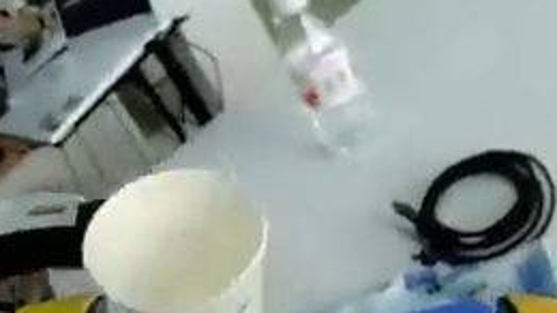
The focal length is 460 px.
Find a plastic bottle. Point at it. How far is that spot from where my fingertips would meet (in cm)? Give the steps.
Where the fingertips would meet: at (336, 290), depth ≈ 12.8 cm
Plastic bottle: at (328, 86), depth ≈ 40.9 cm
Ahead = object depth − fingertip depth = 40.9 − 12.8 = 28.1 cm
Right of the fingertips ≈ 1.6 cm
Down from the fingertips ≈ -7.2 cm
Straight-line distance = √(ahead² + right² + down²) = √(28.1² + 1.6² + (-7.2)²) = 29.1 cm
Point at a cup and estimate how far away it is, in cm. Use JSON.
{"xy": [176, 243], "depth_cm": 18.0}
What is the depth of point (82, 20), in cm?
76.5
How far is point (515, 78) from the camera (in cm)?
43.4
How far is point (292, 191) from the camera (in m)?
0.446
